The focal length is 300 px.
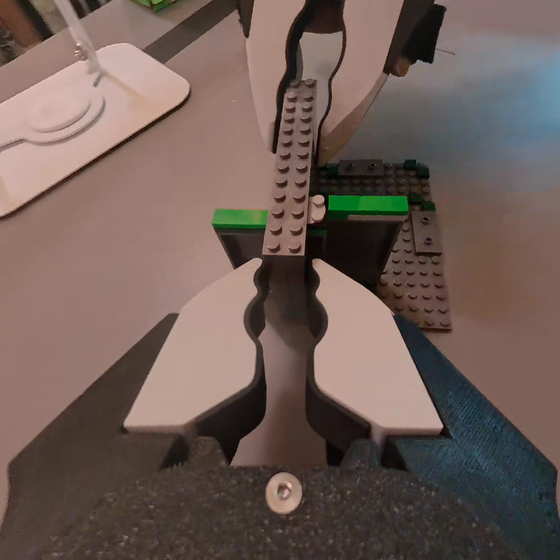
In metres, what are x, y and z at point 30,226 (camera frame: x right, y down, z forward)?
(-0.203, -0.044, 0.256)

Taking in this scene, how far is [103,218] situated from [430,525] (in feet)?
0.907

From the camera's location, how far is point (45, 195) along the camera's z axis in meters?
0.271

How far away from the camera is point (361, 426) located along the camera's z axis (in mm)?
63

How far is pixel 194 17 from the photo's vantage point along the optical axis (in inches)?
15.00

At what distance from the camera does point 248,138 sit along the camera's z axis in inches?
10.54

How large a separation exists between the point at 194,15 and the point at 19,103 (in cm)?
22.7

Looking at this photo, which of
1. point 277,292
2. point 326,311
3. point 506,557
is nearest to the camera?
point 506,557

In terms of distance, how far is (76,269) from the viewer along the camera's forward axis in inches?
9.03

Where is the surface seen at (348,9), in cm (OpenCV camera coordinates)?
(3.3, -12.6, 14.2)

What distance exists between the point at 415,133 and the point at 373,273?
14.7 cm

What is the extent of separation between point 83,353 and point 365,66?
9.11 inches

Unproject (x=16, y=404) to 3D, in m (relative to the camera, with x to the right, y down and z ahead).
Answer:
(-0.159, 0.076, 0.189)

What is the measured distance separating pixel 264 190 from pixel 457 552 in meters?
0.227

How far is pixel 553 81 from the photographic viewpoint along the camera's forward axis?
0.245 meters

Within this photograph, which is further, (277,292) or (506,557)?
(277,292)

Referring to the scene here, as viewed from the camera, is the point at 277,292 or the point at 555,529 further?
the point at 277,292

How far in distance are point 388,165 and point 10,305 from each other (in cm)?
29.3

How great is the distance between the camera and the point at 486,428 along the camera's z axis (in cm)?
6.1

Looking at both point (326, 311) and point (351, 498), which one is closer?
point (351, 498)

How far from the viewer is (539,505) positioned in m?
0.050

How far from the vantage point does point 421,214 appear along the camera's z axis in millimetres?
200

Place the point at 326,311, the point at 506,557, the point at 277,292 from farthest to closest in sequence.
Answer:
1. the point at 277,292
2. the point at 326,311
3. the point at 506,557
